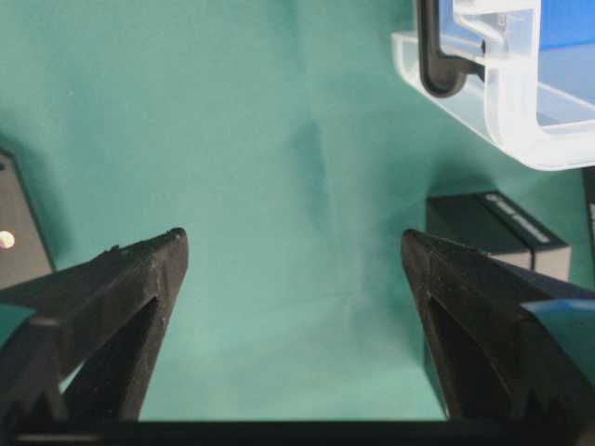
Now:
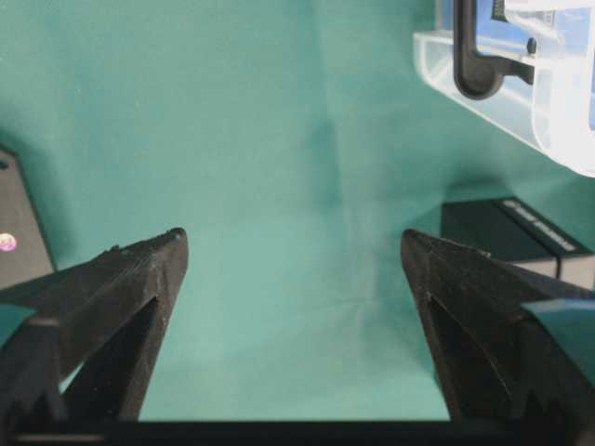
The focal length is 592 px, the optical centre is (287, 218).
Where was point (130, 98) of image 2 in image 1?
[120, 101]
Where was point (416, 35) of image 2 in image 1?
[393, 36]
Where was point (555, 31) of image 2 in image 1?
[499, 32]
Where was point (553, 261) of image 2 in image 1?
[528, 253]
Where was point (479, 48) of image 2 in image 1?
[442, 48]
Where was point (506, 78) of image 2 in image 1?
[468, 77]
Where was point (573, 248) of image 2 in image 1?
[547, 240]
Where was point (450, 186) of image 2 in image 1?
[433, 181]
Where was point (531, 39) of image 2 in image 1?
[483, 40]
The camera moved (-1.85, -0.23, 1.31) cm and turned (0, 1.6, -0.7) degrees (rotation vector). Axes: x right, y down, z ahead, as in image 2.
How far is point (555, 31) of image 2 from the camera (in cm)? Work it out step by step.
Same point in image 1: (499, 32)
Lens distortion: small
Without the rotation = (499, 32) rotated by (0, -1.6, 0.7) degrees = (483, 36)
Disparity in x = 483 - 555 = -72 px
Pixels from centre = 483 - 287 = 196 px
Depth = (focal length * move right - pixels from centre * move ahead) / disparity = (592 * (-1.85) - 196 * 1.31) / (-72) = (-1095.2 - 256.76) / (-72) = -1351.96 / (-72) = 18.8 cm
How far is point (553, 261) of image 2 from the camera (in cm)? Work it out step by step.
Same point in image 1: (528, 253)
Lens distortion: small
Without the rotation = (528, 253) rotated by (0, -1.6, 0.7) degrees = (509, 255)
Disparity in x = 509 - 553 = -44 px
Pixels from centre = 509 - 287 = 222 px
Depth = (focal length * move right - pixels from centre * move ahead) / disparity = (592 * (-1.85) - 222 * 1.31) / (-44) = (-1095.2 - 290.82) / (-44) = -1386.02 / (-44) = 31.5 cm
